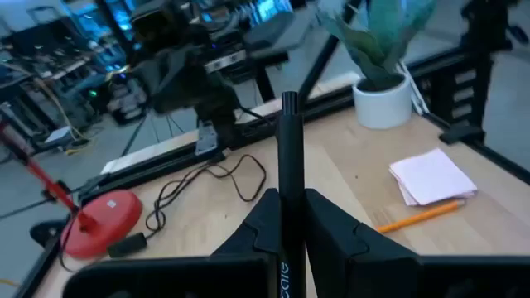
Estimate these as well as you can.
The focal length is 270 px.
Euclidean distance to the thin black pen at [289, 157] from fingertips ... 1.9 centimeters.
